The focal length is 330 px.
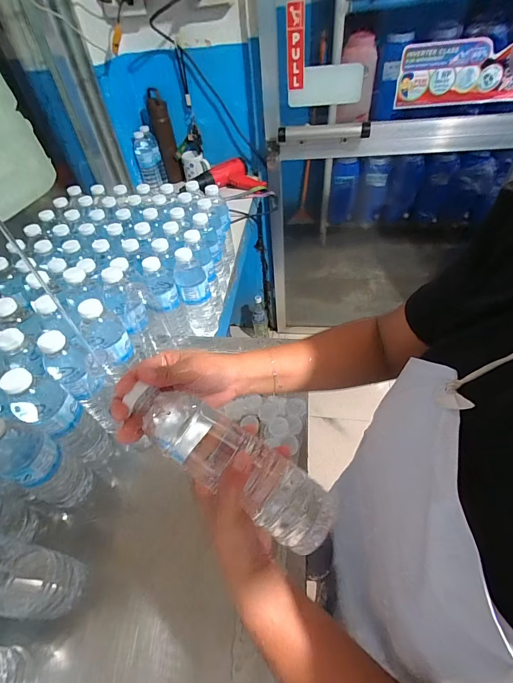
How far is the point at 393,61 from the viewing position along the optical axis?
5.212ft

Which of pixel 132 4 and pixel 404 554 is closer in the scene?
pixel 404 554

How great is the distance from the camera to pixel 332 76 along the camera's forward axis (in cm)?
100.2

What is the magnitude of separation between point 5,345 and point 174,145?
3.373 feet

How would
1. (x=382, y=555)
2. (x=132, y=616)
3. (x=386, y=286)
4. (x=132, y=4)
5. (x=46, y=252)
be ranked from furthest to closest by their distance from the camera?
1. (x=386, y=286)
2. (x=132, y=4)
3. (x=46, y=252)
4. (x=132, y=616)
5. (x=382, y=555)

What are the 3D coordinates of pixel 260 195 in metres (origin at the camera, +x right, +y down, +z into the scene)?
(0.015, -0.513, 1.166)

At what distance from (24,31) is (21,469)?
116.8cm

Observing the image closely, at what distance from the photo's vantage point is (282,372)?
386mm

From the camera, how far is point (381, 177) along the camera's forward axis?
6.606 ft

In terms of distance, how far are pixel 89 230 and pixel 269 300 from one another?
1129 millimetres

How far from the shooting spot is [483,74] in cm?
96.8

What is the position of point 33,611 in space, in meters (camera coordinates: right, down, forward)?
(-0.240, 0.291, 0.357)

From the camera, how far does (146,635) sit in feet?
1.297

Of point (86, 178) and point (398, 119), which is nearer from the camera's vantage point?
point (398, 119)

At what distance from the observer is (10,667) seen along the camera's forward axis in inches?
14.67

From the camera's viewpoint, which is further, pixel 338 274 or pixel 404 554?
pixel 338 274

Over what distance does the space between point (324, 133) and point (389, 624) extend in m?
1.235

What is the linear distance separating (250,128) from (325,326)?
3.454 ft

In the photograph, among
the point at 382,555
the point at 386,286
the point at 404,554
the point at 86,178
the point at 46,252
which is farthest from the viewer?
the point at 386,286

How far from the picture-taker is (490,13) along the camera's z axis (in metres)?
1.548

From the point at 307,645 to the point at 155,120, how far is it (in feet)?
4.559

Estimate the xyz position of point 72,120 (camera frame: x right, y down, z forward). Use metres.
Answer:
(-0.560, -0.673, 1.009)

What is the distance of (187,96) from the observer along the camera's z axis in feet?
3.579
